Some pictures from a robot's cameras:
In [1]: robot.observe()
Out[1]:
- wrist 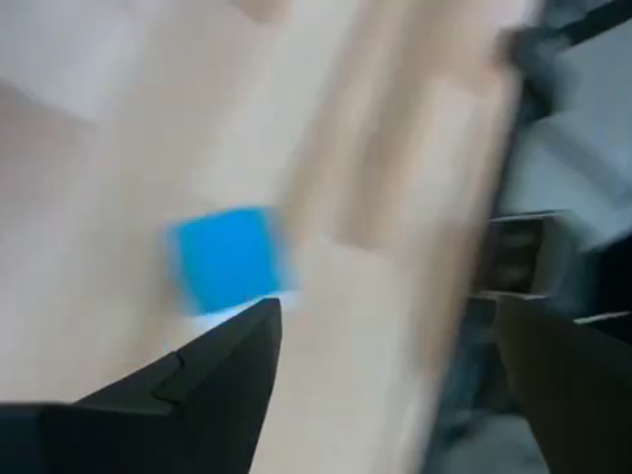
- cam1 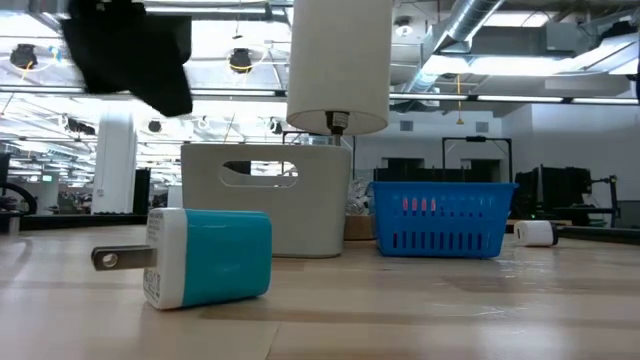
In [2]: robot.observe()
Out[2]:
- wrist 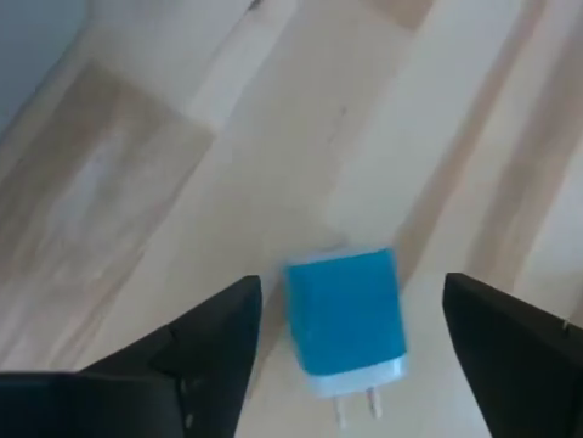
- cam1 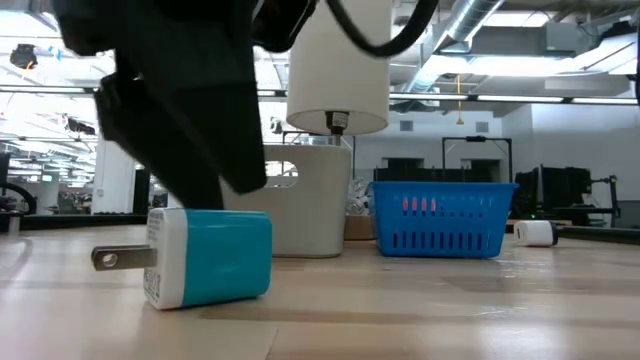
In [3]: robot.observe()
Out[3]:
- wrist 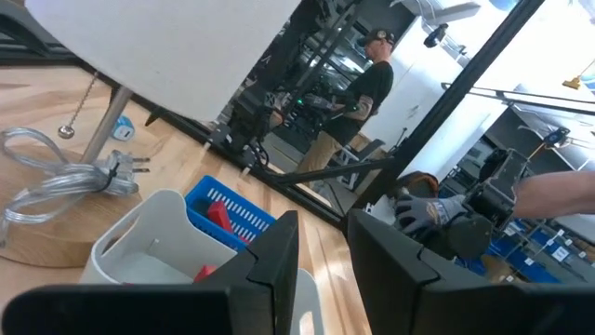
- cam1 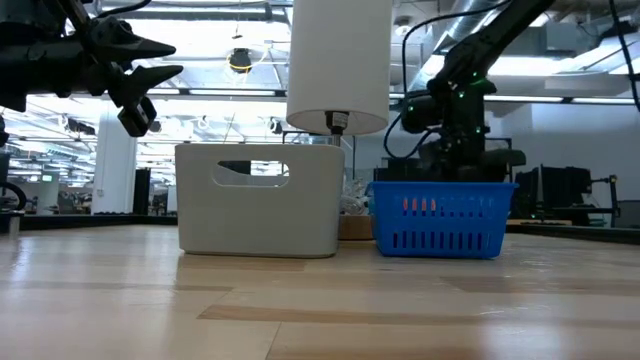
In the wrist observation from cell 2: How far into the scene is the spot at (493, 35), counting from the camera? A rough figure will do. 16 centimeters.
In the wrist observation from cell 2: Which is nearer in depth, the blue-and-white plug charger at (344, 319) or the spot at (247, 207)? Going with the blue-and-white plug charger at (344, 319).
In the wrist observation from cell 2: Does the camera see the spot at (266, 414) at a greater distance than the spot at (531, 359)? yes
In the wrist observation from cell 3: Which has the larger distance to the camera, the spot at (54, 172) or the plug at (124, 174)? Probably the plug at (124, 174).
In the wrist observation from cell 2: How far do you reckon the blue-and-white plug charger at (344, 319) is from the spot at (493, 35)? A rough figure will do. Estimated: 14 centimeters.
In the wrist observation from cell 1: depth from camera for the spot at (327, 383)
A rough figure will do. It's 20 centimeters away.
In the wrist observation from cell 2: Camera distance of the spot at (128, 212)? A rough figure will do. Roughly 14 centimeters.
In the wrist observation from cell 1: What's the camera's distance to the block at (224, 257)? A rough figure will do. It's 15 centimeters away.
